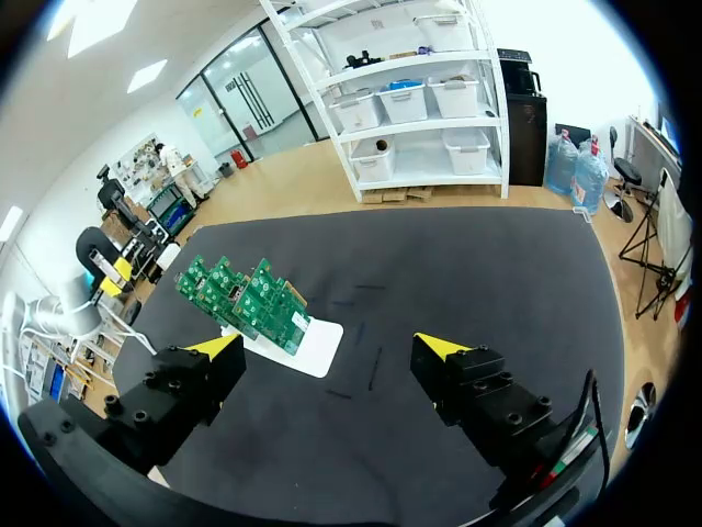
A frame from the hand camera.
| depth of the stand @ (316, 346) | 30.0 cm. |
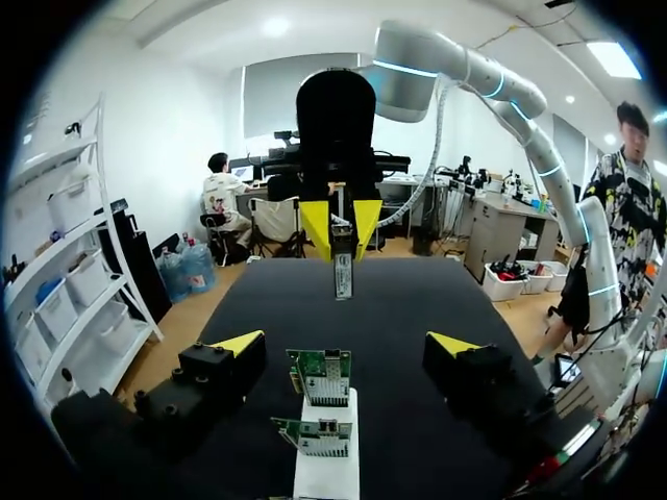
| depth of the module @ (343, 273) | 15.2 cm. |
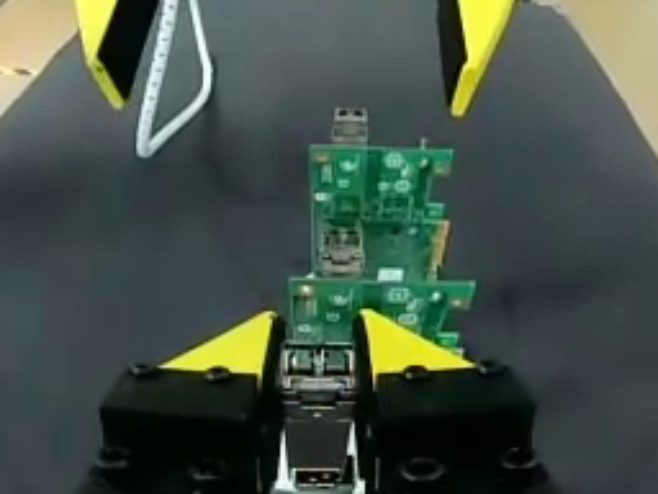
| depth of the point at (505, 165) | 44.9 cm. |
